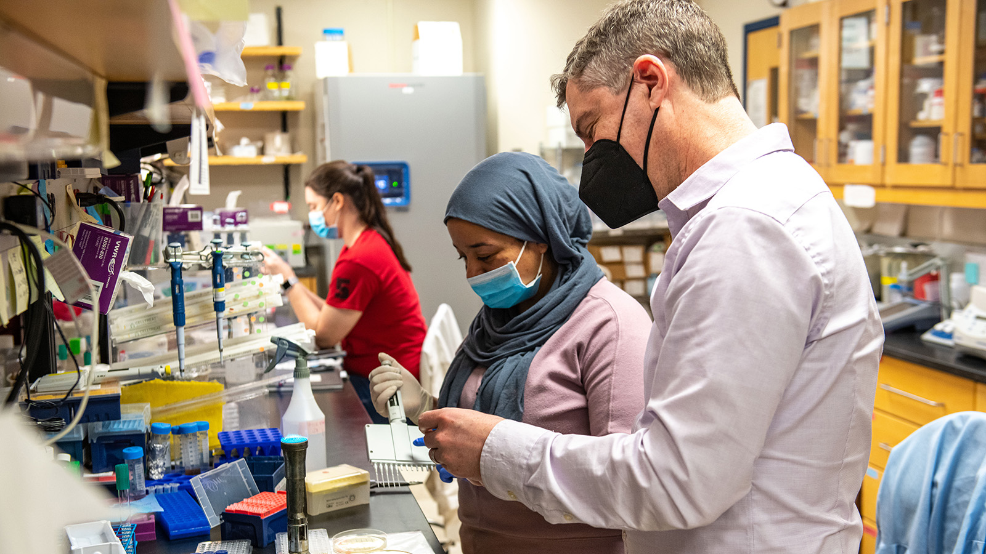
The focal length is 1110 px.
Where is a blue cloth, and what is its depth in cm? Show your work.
Position in the image: (527, 219)
Edges: (498, 414), (537, 158)
Span in pixels = √((537 − 498)² + (414 − 158)²) = 259 px
True span ≈ 47.0 cm
Depth = focal length × true span ÷ span in pixels = 1110 × 47.0 ÷ 259 = 201.4 cm
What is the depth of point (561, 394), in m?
1.899
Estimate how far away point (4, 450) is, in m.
1.081
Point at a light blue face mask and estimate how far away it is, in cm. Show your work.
Position in the image: (505, 284)
Edges: (476, 293), (540, 274)
Span in pixels = √((540 − 476)² + (293 − 274)²) = 67 px
True span ≈ 12.2 cm
Depth = focal length × true span ÷ span in pixels = 1110 × 12.2 ÷ 67 = 202.1 cm
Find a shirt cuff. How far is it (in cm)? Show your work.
Position in the image: (509, 458)
Edges: (497, 497), (520, 423)
Span in pixels = √((520 − 497)² + (497 − 423)²) = 77 px
True span ≈ 10.7 cm
Depth = focal length × true span ÷ span in pixels = 1110 × 10.7 ÷ 77 = 154.2 cm
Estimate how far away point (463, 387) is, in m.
2.077
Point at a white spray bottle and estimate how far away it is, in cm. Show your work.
Position in the image: (302, 405)
Edges: (285, 338), (318, 469)
Span in pixels = √((318 − 285)² + (469 − 338)²) = 135 px
True span ≈ 26.1 cm
Depth = focal length × true span ÷ span in pixels = 1110 × 26.1 ÷ 135 = 214.6 cm
